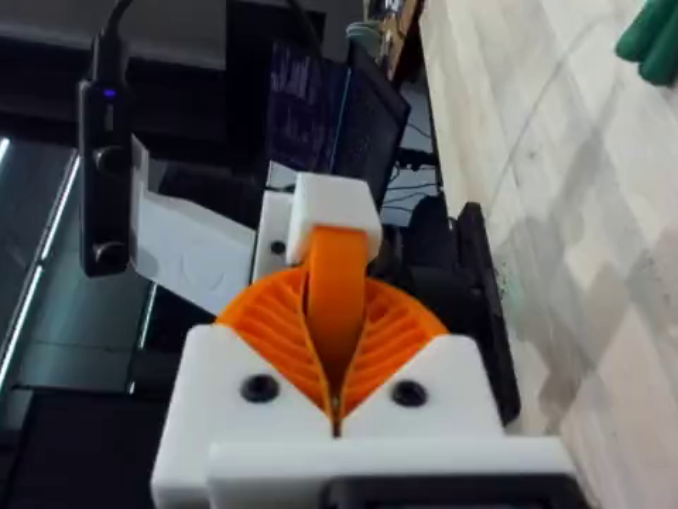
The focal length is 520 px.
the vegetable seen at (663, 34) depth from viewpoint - 24.7 cm
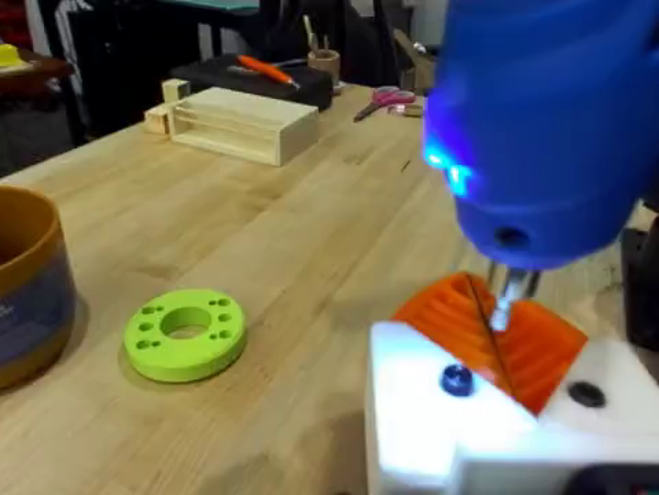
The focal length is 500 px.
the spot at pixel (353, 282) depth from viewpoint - 46.5 cm
